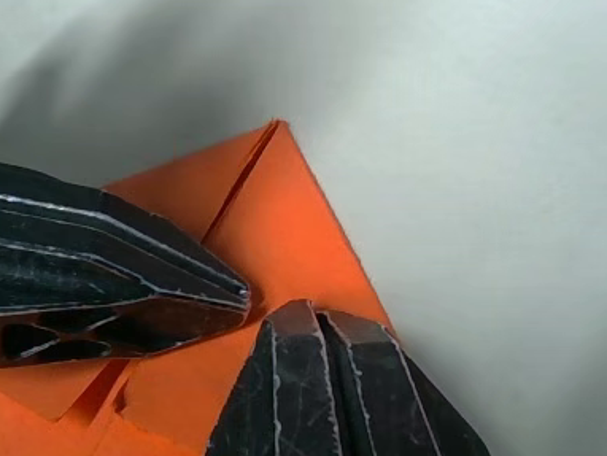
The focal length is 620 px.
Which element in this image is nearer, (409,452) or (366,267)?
(409,452)

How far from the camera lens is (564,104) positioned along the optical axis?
12.1 cm

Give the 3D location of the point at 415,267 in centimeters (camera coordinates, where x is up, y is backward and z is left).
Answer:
(-0.7, -11.0, -2.0)

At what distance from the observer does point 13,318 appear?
0.286 ft

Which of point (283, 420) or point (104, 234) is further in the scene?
point (104, 234)

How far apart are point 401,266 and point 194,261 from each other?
1.44 inches

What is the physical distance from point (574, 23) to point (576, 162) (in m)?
0.038

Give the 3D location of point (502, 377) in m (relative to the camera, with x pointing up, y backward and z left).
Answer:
(-0.022, -0.093, -0.030)

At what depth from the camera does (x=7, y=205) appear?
91 millimetres

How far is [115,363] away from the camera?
4.13 inches

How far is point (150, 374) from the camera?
0.103 m

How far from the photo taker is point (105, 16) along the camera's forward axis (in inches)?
6.68

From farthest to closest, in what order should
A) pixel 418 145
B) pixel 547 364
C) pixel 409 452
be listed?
pixel 418 145, pixel 547 364, pixel 409 452

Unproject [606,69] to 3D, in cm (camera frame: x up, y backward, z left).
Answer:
(3.1, -12.3, -5.9)

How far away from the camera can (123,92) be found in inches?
5.97

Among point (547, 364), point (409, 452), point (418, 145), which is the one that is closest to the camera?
point (409, 452)

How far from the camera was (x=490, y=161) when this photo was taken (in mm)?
117

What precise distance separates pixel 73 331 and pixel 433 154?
7.2 centimetres

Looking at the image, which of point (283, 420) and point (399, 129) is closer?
point (283, 420)

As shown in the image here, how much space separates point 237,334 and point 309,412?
3.7 centimetres

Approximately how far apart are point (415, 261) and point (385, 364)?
1.50 inches

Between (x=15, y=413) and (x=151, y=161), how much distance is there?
0.059 meters

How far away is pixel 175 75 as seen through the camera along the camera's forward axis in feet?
0.494
